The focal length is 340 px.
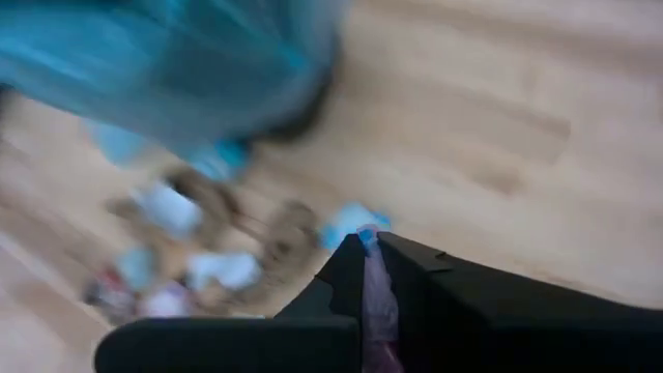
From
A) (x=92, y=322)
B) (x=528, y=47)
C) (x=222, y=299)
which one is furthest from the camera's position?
(x=92, y=322)

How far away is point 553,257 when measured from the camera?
0.283 metres

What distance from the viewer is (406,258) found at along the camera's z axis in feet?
0.263

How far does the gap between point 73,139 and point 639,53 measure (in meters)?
0.651

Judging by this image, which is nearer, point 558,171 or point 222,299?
point 558,171

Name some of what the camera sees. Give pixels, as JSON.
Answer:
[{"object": "pink scrap", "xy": [375, 300]}]

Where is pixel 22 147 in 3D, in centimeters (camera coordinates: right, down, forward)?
(-45.6, -6.3, 48.6)

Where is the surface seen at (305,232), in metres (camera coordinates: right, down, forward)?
(-0.028, 0.041, 0.328)

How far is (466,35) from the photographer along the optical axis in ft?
1.082

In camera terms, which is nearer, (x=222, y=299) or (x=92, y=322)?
(x=222, y=299)

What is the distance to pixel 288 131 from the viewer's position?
0.369m

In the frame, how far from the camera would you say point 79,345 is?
408 millimetres

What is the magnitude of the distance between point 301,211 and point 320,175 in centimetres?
4.4

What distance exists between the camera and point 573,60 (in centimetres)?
30.0

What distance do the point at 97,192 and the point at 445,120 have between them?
0.437 m

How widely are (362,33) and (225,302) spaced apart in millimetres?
325

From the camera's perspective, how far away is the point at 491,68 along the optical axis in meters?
0.319

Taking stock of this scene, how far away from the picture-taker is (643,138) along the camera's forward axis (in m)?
0.278
